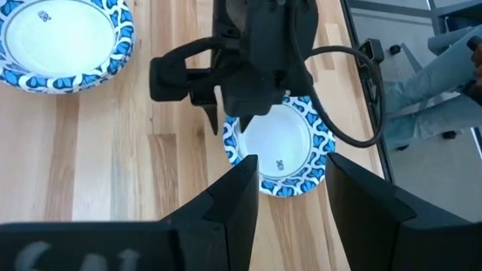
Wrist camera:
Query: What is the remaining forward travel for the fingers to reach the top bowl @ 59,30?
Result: 12.7 inches.
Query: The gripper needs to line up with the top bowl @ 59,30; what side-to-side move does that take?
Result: Left 12.1 inches.
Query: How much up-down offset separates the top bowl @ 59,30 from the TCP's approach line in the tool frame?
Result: Up 1.4 inches.
